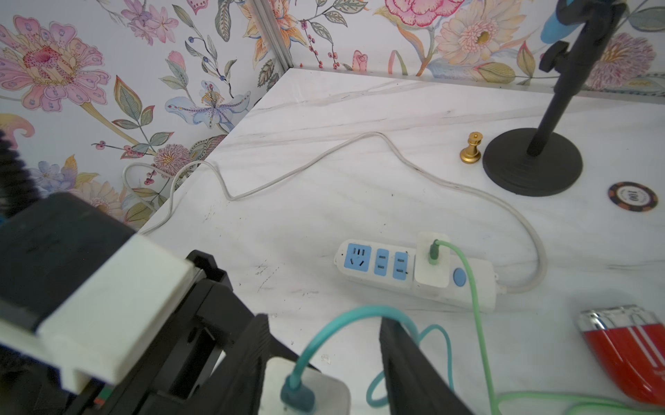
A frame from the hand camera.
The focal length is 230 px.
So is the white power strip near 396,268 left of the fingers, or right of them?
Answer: right
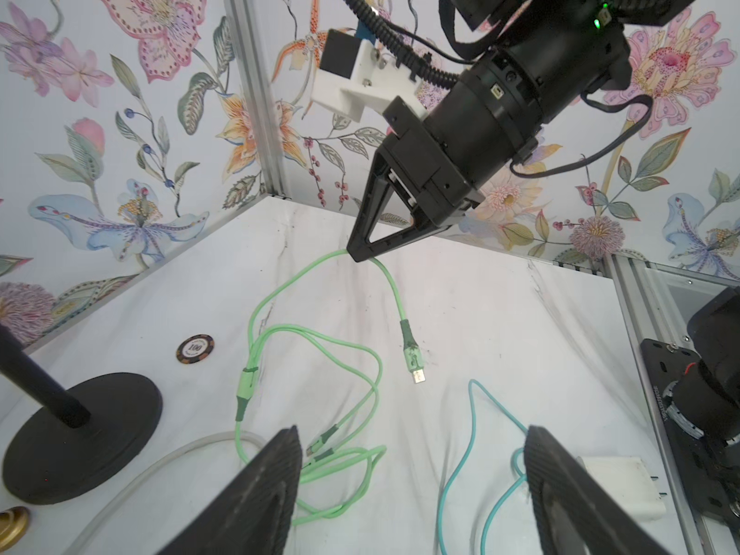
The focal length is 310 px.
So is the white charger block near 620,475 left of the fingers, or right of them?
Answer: right
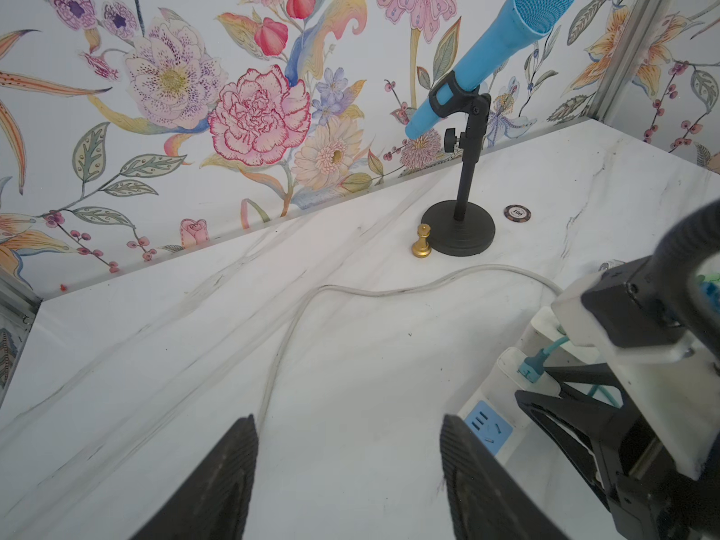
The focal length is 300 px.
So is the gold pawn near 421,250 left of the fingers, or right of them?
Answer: right
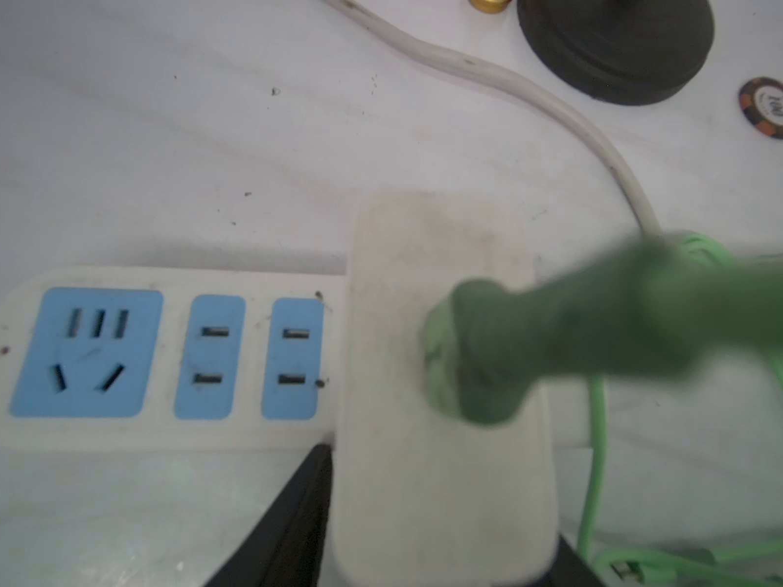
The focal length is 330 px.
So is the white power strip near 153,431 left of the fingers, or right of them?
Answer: left
